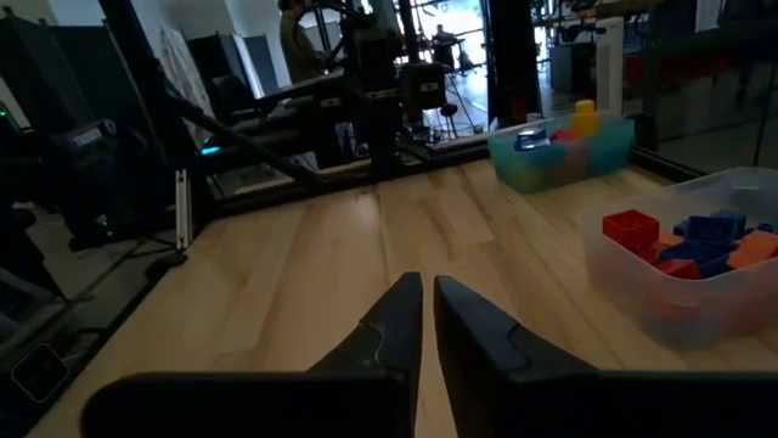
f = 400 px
- Looking at the image, how far left or right of the fingertips is the blue block @ column 709, row 257? Reply in plain English.
- To be in line with the blue block @ column 709, row 257, the fingertips should slide 22.8 cm right.
- Would moving the gripper 30 cm in its pointing direction leave it still before the blue block @ column 709, row 257? (Y/N)
- N
- Need to know: does aligning with the red block @ column 630, row 226 require a leftward move of the jaws? (Y/N)
- N
- Along the approach axis only, how far from the fingertips to the red block @ column 630, row 226? Reply in plain English.
- The fingertips would come level with the red block @ column 630, row 226 after a forward move of 23.1 cm.
